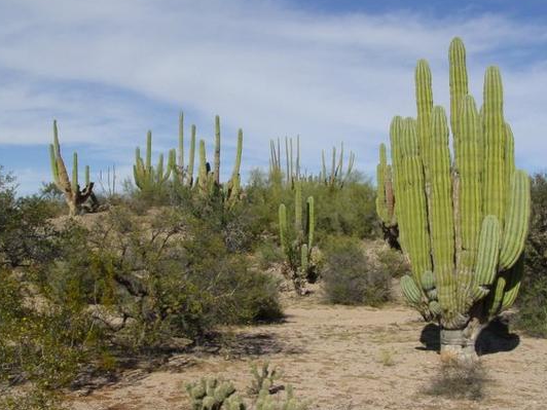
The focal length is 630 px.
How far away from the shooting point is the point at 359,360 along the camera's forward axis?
963 cm

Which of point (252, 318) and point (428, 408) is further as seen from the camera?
point (252, 318)

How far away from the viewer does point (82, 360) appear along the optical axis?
747 cm

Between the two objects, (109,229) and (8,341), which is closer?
(8,341)

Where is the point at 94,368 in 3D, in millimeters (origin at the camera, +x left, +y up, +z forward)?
(2445, -2229, 8660)

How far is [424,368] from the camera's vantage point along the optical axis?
906 cm

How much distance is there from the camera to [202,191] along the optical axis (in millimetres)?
24295

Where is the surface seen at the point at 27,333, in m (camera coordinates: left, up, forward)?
(2.18, -1.14, 5.64)

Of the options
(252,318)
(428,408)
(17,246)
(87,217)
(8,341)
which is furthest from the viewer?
(87,217)

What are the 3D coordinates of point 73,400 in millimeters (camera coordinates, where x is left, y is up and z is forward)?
(2276, -2225, 7231)

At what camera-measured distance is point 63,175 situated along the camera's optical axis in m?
25.4

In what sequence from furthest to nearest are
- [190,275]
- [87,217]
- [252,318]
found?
[87,217], [252,318], [190,275]

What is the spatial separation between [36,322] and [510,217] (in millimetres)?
6346

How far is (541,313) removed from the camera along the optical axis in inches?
472

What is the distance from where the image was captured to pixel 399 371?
888cm

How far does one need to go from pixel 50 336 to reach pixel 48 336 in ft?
0.39

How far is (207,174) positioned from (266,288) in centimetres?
1168

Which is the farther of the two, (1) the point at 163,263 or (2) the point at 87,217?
(2) the point at 87,217

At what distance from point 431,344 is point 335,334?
6.76ft

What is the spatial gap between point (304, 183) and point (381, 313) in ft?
54.3

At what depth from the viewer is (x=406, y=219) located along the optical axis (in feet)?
32.7

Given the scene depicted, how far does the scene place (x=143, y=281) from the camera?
9.09 m

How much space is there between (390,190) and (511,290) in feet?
38.7
